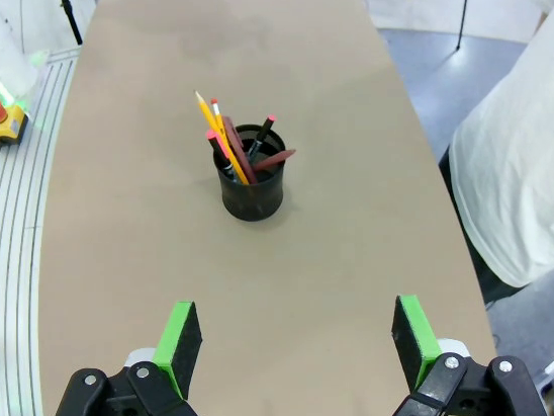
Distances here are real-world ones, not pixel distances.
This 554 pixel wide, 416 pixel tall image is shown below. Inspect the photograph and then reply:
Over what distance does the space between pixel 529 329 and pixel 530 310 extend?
3.59 inches

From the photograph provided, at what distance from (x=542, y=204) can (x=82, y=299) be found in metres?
0.650

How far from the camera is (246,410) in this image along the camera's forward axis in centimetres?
37.7

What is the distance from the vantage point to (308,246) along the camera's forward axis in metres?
0.467

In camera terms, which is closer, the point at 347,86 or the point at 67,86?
the point at 347,86

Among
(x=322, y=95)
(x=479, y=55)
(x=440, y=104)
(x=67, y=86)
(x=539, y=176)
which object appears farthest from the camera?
(x=479, y=55)

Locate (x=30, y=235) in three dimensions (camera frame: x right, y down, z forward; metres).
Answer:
(-0.474, 0.053, 0.596)

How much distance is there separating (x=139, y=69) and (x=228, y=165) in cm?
31.7

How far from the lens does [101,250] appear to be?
45.5 cm

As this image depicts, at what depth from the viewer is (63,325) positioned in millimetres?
408

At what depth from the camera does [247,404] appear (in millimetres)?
380

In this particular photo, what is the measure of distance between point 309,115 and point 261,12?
292mm

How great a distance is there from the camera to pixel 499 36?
2.130 meters

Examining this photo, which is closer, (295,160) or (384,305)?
(384,305)

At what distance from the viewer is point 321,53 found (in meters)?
0.625

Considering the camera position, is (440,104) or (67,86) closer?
(67,86)

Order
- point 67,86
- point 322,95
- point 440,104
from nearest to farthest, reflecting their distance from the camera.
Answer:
point 322,95, point 67,86, point 440,104

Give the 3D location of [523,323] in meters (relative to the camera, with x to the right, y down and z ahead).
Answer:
(1.090, 0.519, 1.323)

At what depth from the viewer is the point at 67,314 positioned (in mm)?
415

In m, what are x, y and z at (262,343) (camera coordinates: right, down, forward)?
(-0.018, 0.159, 0.413)

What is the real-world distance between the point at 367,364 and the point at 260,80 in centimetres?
46.1

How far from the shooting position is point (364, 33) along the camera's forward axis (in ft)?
2.161

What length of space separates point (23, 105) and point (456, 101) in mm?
1999
